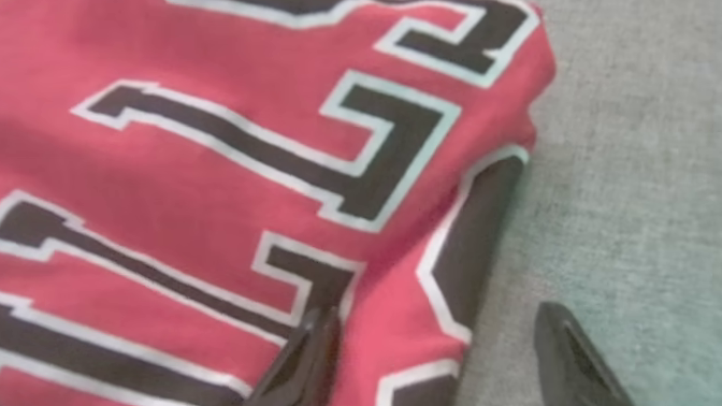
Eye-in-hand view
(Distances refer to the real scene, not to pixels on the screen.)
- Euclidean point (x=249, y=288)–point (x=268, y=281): 0.4 centimetres
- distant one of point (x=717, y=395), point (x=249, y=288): point (x=249, y=288)
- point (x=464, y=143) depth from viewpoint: 10.2 centimetres
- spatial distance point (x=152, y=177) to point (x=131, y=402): 4.2 centimetres
